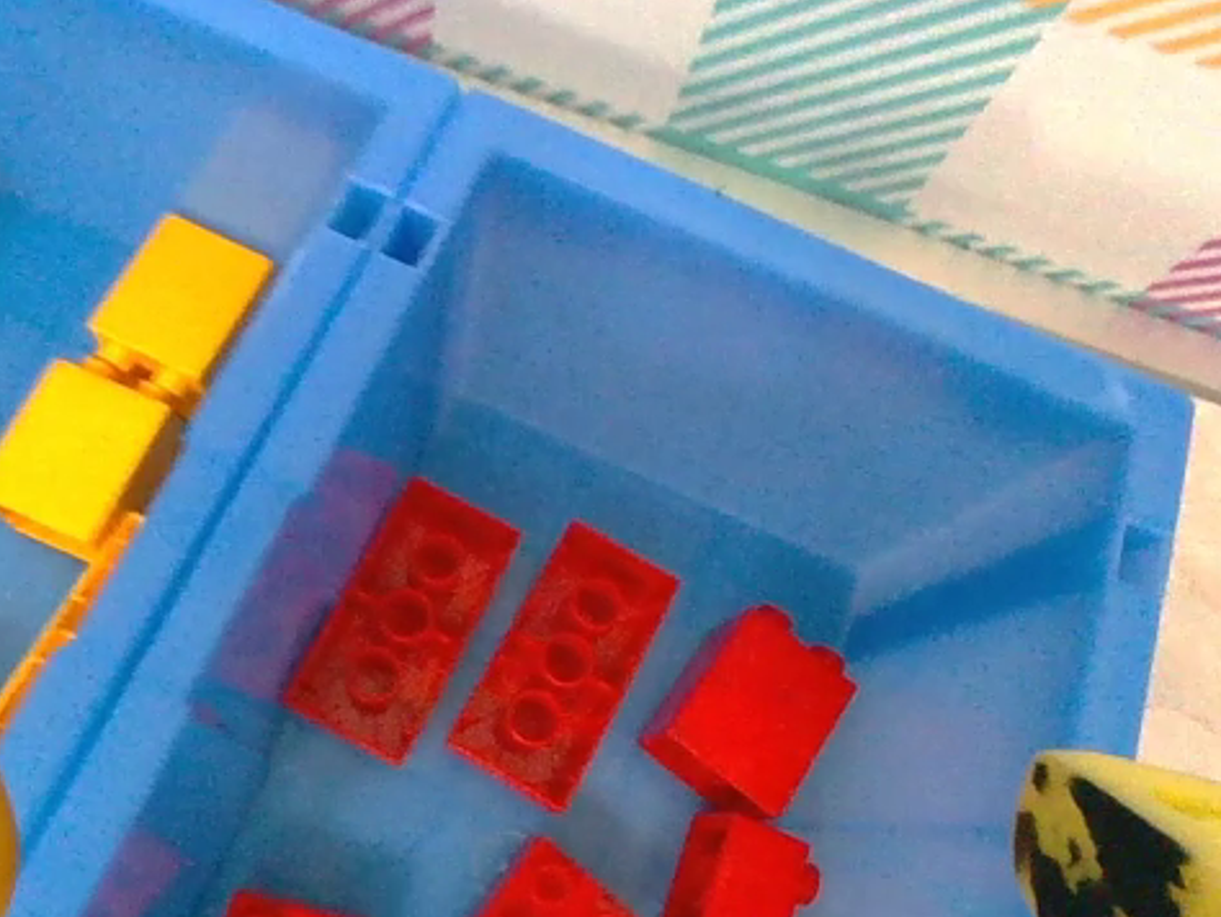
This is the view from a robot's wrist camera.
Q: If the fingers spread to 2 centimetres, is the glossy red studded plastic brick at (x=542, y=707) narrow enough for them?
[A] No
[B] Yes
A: A
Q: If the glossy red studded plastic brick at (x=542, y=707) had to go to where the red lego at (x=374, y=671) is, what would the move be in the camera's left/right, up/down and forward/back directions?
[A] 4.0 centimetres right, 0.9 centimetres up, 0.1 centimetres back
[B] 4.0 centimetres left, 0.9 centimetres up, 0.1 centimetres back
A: B
